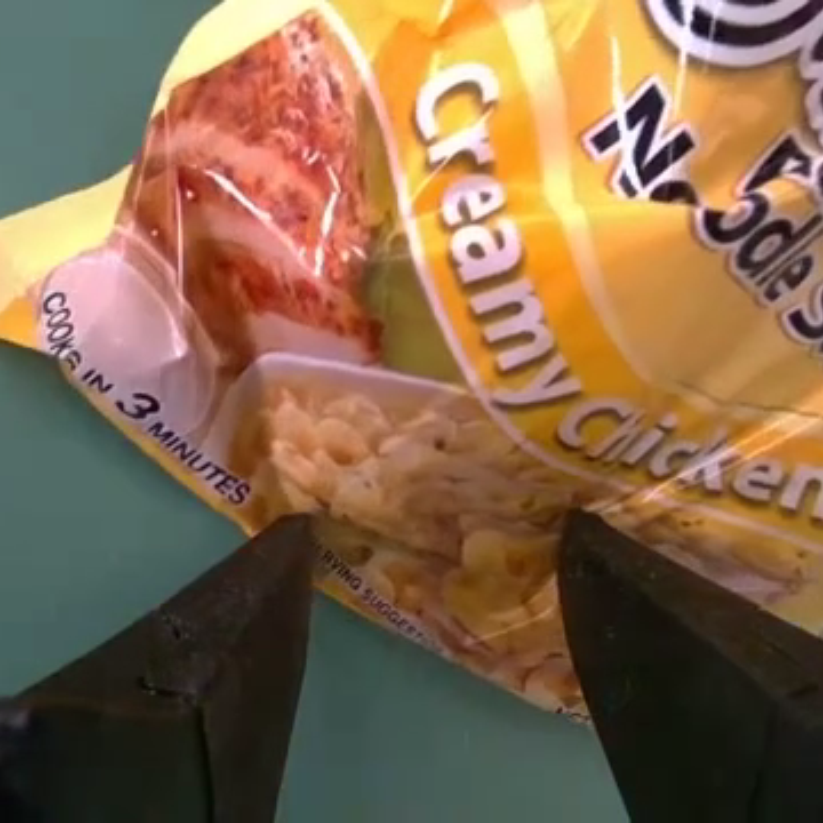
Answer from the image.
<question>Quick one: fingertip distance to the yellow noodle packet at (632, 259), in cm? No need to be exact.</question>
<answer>5 cm</answer>
